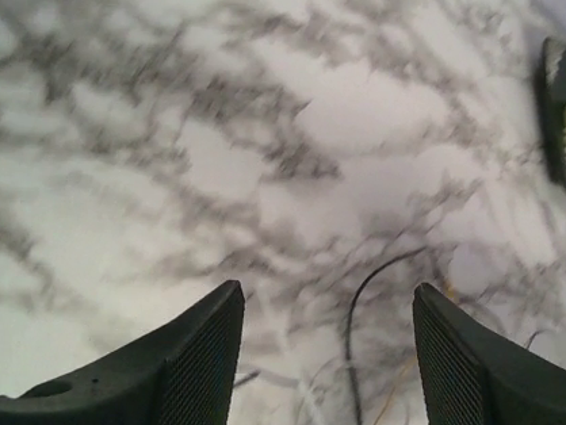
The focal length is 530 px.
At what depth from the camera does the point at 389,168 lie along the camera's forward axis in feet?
1.34

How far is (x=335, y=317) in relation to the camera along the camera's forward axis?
34.8 centimetres

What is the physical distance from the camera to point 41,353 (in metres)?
0.23

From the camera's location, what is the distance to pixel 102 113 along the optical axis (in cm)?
26.7

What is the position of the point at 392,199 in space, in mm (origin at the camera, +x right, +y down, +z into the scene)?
(84, -10, 403)

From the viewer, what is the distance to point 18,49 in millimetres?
246

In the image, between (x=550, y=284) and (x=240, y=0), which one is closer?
(x=240, y=0)

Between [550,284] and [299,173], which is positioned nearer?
[299,173]

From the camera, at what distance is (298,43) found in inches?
14.20

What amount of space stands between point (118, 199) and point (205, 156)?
57 mm

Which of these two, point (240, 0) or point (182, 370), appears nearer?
point (182, 370)

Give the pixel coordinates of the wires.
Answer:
[348, 343]

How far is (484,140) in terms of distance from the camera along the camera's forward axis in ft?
1.68

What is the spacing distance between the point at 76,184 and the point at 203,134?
7.7 centimetres

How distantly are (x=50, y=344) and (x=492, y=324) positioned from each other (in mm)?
384

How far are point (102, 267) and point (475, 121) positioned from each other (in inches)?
15.27

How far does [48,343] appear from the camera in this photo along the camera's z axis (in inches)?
9.31

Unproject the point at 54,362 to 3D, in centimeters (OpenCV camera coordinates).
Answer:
(-9.8, 6.5, 23.7)
